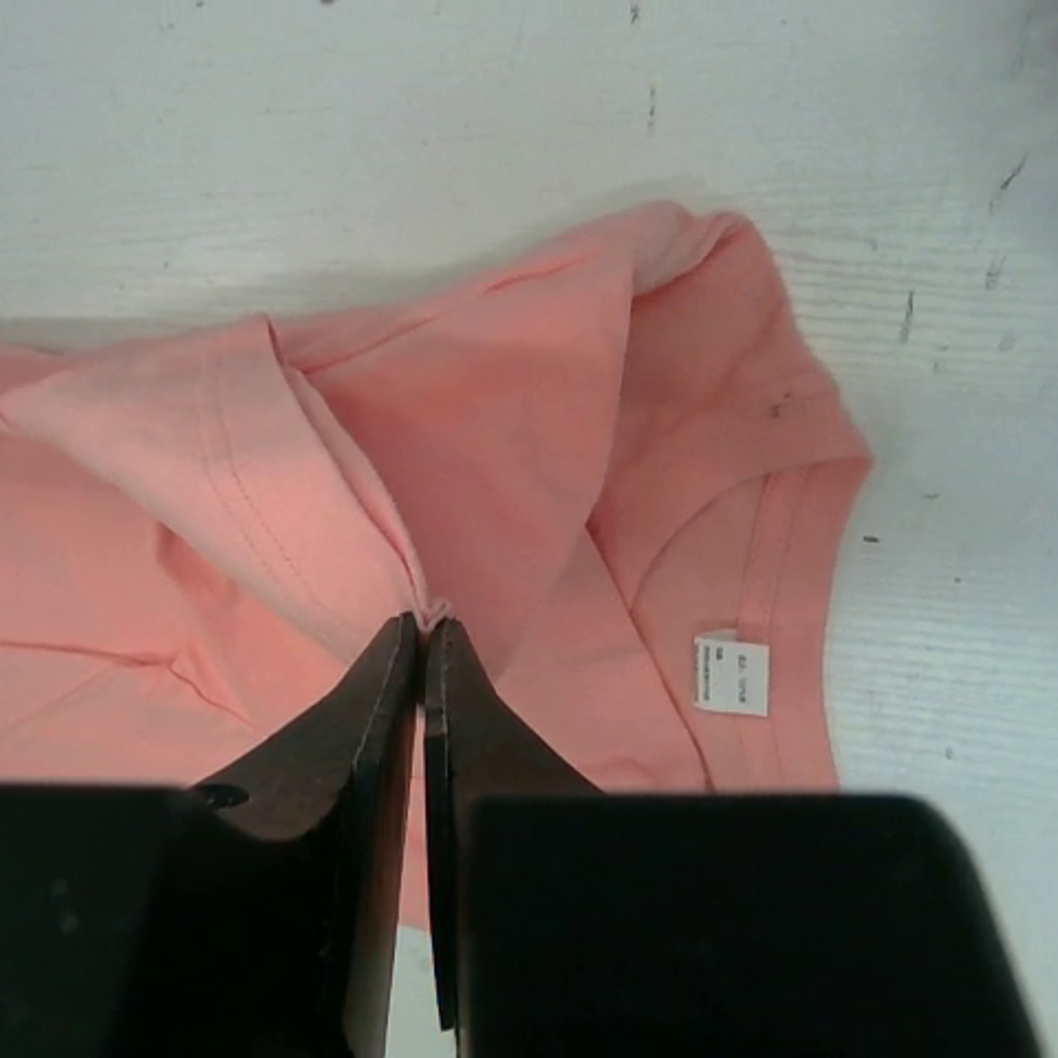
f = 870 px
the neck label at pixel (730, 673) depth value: 28 centimetres
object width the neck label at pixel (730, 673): 2 centimetres
